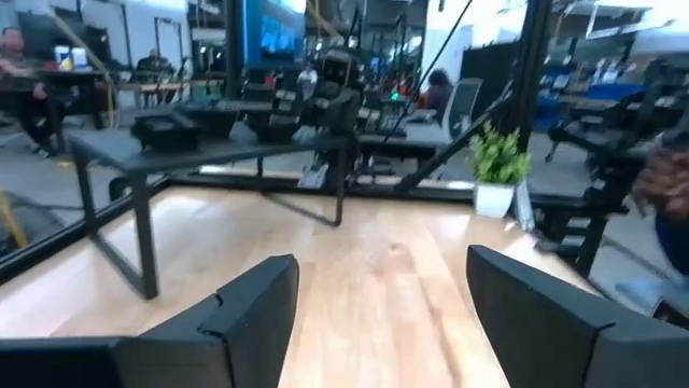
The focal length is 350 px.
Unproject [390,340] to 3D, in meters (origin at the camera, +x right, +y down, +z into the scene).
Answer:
(0.044, 0.145, 0.354)

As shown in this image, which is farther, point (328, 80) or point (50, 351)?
point (328, 80)

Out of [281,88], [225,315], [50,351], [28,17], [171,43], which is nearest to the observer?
[50,351]

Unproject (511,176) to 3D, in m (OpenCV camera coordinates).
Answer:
(0.320, -0.041, 0.676)

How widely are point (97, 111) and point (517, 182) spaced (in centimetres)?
411.5

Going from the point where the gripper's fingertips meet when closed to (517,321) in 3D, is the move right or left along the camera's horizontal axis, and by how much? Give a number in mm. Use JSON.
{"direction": "right", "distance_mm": 29}

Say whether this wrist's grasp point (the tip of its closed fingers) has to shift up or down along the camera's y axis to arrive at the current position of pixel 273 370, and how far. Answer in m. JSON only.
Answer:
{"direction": "down", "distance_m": 0.022}

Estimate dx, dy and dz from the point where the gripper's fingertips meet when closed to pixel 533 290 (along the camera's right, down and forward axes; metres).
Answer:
(0.030, 0.001, -0.036)

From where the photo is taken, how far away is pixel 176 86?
3.69 m

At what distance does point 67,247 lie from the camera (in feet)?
1.60

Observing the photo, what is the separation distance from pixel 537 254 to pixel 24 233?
6.374ft

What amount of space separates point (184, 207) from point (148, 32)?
4.23 m

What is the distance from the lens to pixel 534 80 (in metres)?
0.68

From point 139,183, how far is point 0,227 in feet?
5.35

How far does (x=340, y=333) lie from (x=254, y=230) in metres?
0.28

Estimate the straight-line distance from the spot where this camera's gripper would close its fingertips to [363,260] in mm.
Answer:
406

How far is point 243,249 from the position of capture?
1.704ft

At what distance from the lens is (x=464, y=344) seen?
0.35 metres

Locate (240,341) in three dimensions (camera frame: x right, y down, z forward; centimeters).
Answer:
(-2.0, 2.7, 6.4)

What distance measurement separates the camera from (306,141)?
0.52 metres

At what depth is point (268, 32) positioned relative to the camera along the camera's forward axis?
4.070 feet

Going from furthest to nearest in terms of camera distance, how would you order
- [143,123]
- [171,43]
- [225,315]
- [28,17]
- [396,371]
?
[171,43], [28,17], [143,123], [396,371], [225,315]

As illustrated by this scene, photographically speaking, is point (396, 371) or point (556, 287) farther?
point (396, 371)

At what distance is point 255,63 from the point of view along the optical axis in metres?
1.18

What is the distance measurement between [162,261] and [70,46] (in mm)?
4098

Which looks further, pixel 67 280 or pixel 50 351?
pixel 67 280

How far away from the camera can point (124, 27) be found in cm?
381.2
